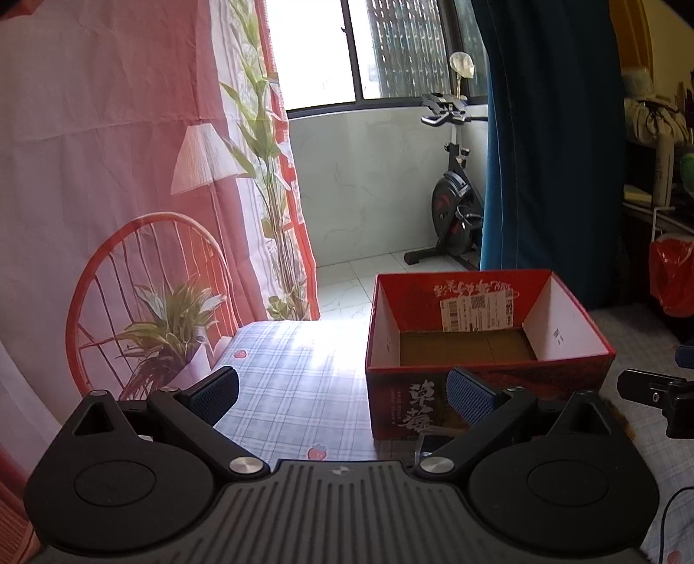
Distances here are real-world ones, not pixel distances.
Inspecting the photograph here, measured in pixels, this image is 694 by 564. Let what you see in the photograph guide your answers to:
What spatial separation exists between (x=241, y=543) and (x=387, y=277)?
49.4 centimetres

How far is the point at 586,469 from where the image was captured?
45 mm

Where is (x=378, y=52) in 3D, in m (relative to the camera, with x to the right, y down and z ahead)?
(0.241, -1.616, 1.730)

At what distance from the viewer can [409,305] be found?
53.5 centimetres

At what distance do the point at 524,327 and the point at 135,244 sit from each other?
635 mm

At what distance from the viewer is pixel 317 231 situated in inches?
83.00

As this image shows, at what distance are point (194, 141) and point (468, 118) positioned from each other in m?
1.506

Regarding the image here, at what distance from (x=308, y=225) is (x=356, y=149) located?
23.08 inches

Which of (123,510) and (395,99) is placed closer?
(123,510)

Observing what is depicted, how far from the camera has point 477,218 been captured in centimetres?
135.2

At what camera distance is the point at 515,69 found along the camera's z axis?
1.267 feet

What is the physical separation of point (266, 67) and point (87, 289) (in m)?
0.808

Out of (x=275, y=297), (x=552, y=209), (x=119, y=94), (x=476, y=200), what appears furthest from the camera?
(x=476, y=200)

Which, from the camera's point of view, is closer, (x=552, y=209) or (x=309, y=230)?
(x=552, y=209)

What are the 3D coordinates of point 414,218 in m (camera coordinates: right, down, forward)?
(0.501, -0.518, 2.155)

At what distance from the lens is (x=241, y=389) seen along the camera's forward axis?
0.501 m

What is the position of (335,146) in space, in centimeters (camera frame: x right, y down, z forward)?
(-3.9, -92.0, 188.7)

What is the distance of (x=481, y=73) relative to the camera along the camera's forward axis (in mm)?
1662

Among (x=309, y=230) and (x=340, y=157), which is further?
(x=309, y=230)

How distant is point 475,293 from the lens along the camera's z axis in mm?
505

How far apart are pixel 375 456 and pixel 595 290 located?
56.0 cm

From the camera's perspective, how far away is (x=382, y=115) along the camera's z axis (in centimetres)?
184.4

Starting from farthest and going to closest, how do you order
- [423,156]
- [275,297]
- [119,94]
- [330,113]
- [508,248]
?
[423,156] → [330,113] → [275,297] → [508,248] → [119,94]
